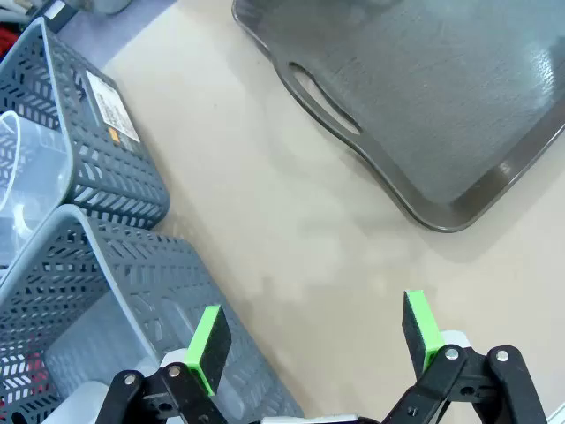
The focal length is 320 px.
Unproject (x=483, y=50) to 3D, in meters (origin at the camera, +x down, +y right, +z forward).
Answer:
(-0.151, 0.180, 0.224)

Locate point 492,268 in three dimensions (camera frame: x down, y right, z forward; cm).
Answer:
(4.0, 16.3, 21.4)

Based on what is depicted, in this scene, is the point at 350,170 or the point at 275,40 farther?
the point at 275,40

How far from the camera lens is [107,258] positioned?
0.474 ft

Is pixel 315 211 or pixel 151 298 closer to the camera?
pixel 151 298

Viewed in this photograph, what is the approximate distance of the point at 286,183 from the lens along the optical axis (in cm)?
25.8

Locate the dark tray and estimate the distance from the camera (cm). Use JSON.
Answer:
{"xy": [460, 107], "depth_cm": 22.7}

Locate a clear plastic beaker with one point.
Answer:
[26, 171]

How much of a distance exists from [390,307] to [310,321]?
0.06m

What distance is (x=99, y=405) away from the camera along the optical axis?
23.9 cm

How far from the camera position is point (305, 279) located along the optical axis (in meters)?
0.25

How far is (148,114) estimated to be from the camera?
0.30 meters

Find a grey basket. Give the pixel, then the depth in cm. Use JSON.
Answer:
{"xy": [119, 171], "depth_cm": 21.2}

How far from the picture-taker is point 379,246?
0.777 feet

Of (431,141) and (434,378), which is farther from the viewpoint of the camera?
(431,141)

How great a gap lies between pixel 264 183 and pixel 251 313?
0.11 meters

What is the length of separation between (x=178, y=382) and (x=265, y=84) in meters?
0.25

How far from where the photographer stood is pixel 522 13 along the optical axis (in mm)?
214

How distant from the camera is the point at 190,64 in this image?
292 millimetres

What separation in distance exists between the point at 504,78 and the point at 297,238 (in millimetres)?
234
